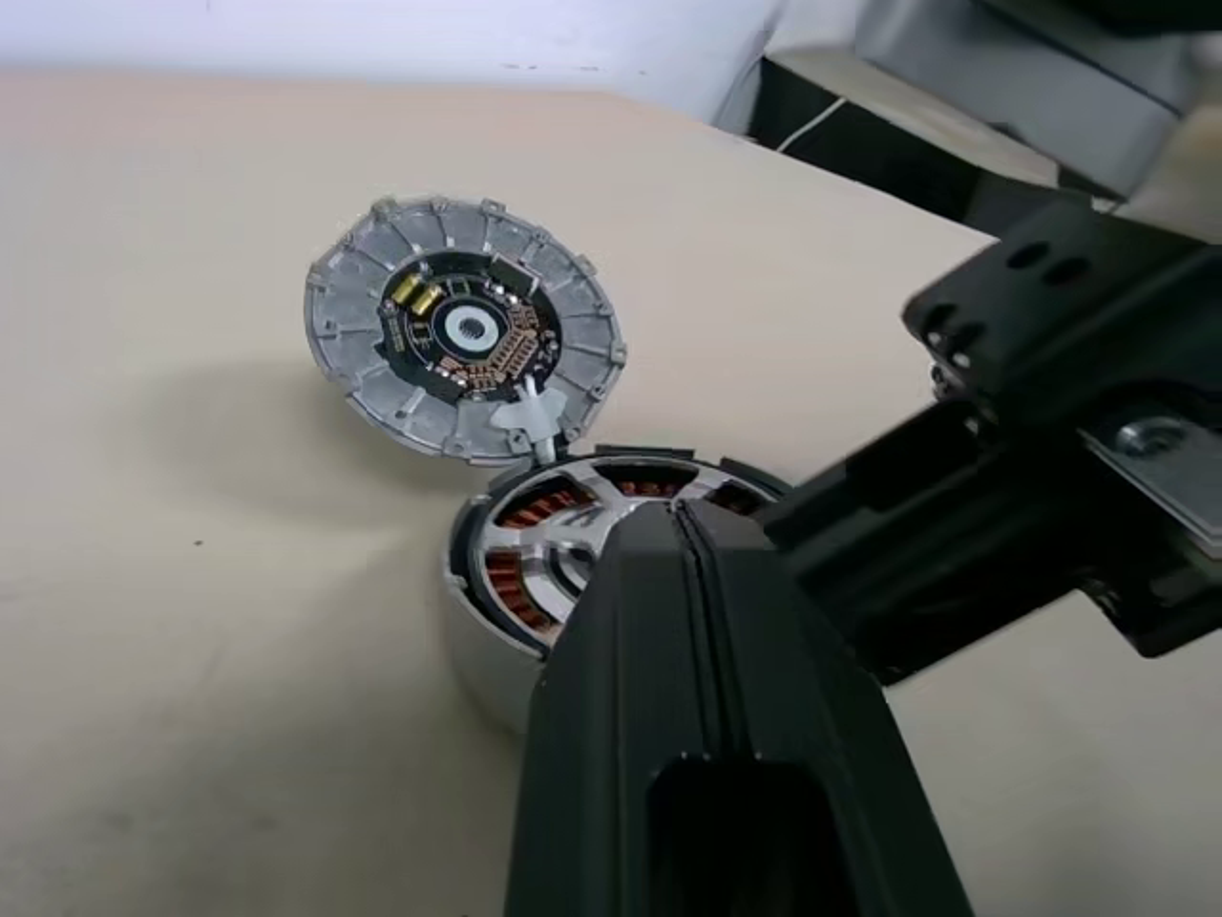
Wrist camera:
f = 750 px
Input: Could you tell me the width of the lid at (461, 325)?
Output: 3 in
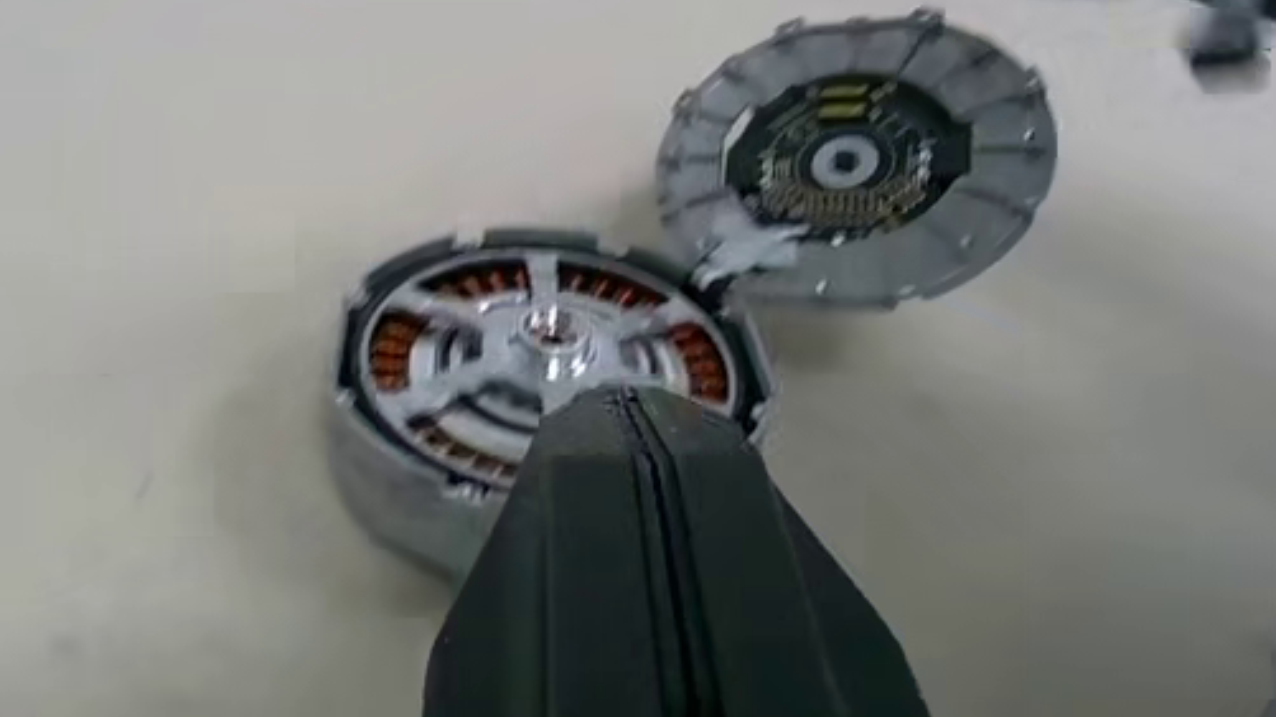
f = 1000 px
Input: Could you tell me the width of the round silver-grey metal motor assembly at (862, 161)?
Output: 4 in
